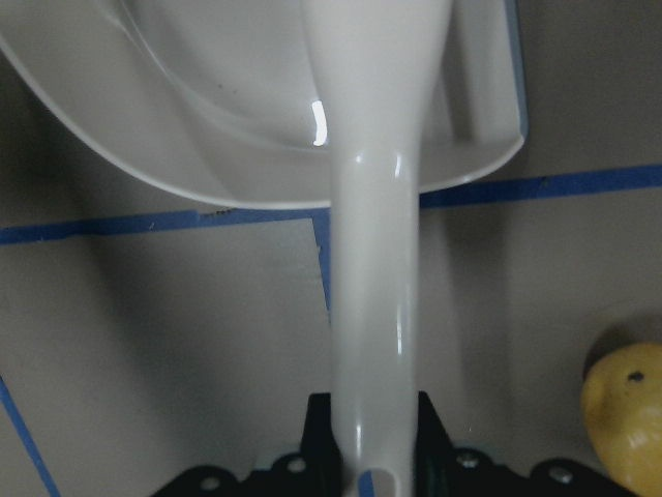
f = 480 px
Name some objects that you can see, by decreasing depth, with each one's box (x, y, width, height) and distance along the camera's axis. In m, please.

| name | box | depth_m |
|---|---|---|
| yellow fruit | [581, 343, 81, 154] | 0.194 |
| white bowl | [0, 0, 525, 208] | 0.189 |

